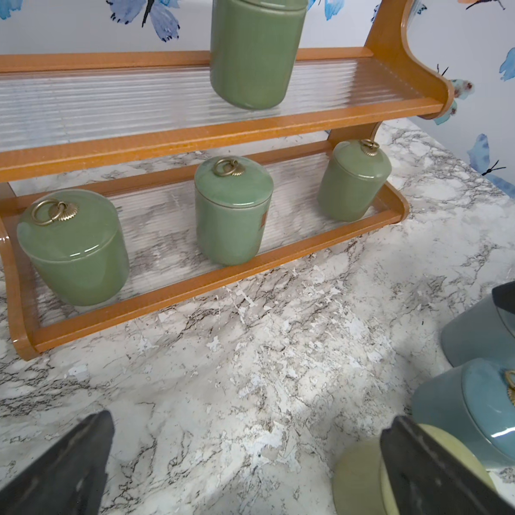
**Question:** How far ahead of the fingertips, along the gripper's axis, is the sage green canister located at [256, 27]? No need to be exact. Say it as you would aloud.
**Answer:** Eight inches.

**Question:** How far above or below the gripper's pointing line does the sage green canister located at [256, 27] sit in the in-hand camera? No need to be exact. Say it as you would aloud.
**Answer:** Up five inches.

